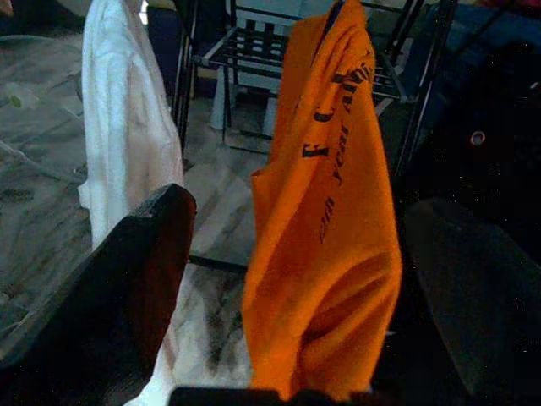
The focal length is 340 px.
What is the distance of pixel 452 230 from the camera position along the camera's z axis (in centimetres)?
7.9

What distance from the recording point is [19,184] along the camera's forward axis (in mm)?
1020

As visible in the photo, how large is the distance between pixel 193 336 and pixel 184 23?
67.2 centimetres

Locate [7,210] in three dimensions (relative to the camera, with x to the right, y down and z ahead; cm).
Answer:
(-72.7, 3.2, 94.0)

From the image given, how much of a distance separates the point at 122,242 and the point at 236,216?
0.97 metres

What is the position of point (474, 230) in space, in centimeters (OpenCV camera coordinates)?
(4.5, 0.7, 7.5)

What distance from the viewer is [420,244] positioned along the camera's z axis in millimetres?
94

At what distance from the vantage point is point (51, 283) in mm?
794

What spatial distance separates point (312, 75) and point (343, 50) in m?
0.03

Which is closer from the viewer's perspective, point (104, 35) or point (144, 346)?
point (144, 346)

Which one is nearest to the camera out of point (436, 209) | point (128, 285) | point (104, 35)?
point (128, 285)

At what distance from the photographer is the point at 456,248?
77 mm

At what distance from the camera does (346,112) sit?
0.24 metres

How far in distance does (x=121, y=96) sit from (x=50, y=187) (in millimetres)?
971

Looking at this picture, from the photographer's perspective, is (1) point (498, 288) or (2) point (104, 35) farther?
(2) point (104, 35)

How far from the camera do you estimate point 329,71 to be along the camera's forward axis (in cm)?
24.5

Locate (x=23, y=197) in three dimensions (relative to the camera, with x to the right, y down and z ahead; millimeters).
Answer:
(-715, -3, 984)

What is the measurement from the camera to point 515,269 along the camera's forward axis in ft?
0.21

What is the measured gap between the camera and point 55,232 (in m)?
0.91

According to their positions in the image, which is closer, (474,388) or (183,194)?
(474,388)

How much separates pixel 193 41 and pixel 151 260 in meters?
0.78

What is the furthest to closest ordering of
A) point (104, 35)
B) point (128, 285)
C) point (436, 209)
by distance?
1. point (104, 35)
2. point (436, 209)
3. point (128, 285)

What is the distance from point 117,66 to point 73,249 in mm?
782
